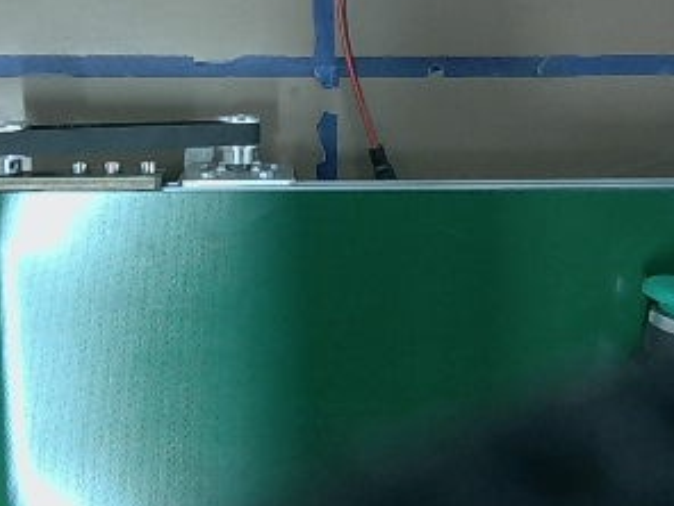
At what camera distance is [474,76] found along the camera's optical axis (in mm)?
506

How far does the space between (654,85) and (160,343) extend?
266 mm

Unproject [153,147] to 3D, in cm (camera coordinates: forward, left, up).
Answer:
(45.0, 7.9, 4.5)

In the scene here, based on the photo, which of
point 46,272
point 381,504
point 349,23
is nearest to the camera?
point 381,504

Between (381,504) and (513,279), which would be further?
(513,279)

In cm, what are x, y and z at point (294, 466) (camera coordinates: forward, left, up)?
(45.9, 1.8, -9.0)

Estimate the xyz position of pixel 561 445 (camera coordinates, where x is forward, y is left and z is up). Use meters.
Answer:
(0.188, -0.039, -0.033)

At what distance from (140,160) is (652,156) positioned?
0.249m

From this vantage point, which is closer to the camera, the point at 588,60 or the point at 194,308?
the point at 194,308

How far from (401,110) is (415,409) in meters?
0.143

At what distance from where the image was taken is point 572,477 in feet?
0.591

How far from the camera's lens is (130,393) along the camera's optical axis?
0.449m

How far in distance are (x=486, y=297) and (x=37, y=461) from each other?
0.663 feet

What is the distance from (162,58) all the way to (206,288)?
0.122m

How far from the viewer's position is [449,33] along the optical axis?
501mm

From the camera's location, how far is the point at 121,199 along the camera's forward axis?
43.2 centimetres

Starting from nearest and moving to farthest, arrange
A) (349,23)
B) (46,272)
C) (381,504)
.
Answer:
(381,504) < (46,272) < (349,23)

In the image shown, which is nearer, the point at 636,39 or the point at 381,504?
the point at 381,504

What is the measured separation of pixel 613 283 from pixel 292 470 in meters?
0.158

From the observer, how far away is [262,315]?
446mm

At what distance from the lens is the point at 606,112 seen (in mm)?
514

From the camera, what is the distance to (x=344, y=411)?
1.495 ft

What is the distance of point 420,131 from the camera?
509 millimetres
